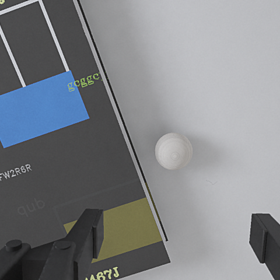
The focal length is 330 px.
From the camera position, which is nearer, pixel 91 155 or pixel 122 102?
pixel 91 155

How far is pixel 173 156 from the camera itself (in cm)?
21.4

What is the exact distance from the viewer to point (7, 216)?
222 mm

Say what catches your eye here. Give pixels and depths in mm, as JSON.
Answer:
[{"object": "book", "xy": [49, 140], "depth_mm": 210}, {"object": "ball", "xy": [173, 151], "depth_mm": 214}]

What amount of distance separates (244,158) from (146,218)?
0.085 m

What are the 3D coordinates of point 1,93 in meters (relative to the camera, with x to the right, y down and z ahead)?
(-0.085, -0.028, 0.204)

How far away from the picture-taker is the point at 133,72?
0.229m

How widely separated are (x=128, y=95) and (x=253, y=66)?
0.294 ft

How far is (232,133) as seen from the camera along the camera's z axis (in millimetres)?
236

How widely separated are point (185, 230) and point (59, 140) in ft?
0.393

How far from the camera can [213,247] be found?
0.842ft

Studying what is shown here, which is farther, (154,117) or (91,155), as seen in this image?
(154,117)

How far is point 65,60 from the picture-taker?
19.9 cm

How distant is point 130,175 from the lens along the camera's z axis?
0.700ft

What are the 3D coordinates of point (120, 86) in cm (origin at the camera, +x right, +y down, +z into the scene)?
(-1.4, -3.8, 23.1)

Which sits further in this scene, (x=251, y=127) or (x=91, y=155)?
(x=251, y=127)

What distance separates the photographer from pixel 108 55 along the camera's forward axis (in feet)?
0.744

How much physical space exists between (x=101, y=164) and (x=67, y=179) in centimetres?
2.5
